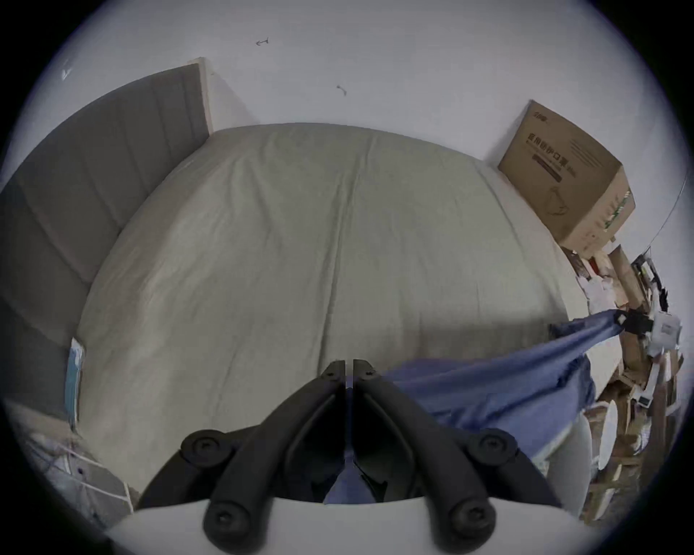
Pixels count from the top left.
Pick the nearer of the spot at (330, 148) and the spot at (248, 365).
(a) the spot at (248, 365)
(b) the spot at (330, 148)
a
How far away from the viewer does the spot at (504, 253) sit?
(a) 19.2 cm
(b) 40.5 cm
b
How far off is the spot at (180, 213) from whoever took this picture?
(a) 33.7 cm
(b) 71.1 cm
a
